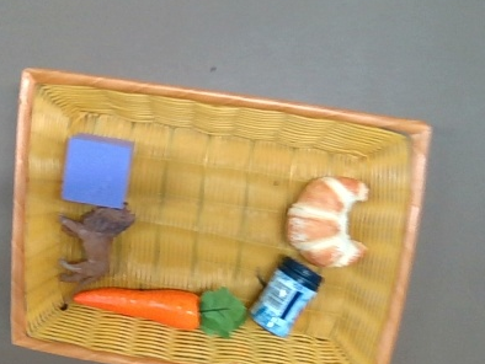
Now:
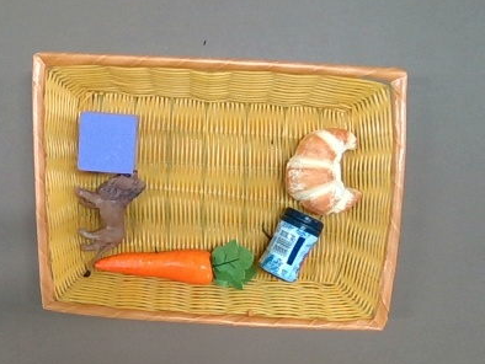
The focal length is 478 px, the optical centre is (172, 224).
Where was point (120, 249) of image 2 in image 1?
[102, 282]
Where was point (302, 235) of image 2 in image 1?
[299, 289]
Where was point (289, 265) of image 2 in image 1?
[282, 319]
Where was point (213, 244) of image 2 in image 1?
[203, 285]
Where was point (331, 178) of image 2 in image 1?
[336, 232]
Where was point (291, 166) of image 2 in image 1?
[293, 213]
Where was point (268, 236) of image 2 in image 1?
[263, 284]
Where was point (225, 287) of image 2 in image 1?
[212, 334]
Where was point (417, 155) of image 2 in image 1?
[431, 211]
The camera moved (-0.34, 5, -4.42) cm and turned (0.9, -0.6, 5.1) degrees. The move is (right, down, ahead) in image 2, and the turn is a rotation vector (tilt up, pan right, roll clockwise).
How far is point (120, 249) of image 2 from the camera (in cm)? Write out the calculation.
Same point in image 1: (102, 282)
Lens distortion: small
Without the rotation = (102, 282) rotated by (-0.9, 0.6, -5.1) degrees = (113, 295)
Shift in y = 295 - 249 = 46 px
Pixels from centre = 295 - 224 = 71 px
Depth = (focal length * move down - pixels from centre * move ahead) / shift = (478 * 5 - 71 * (-4.42)) / 46 = (2390 - (-313.82)) / 46 = 2703.82 / 46 = 58.8 cm
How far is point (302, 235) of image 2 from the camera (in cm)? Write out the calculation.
Same point in image 1: (299, 289)
Lens distortion: small
Without the rotation = (299, 289) rotated by (-0.9, 0.6, -5.1) degrees = (310, 285)
Shift in y = 285 - 235 = 50 px
Pixels from centre = 285 - 224 = 61 px
Depth = (focal length * move down - pixels from centre * move ahead) / shift = (478 * 5 - 61 * (-4.42)) / 50 = (2390 - (-269.62)) / 50 = 2659.62 / 50 = 53.2 cm
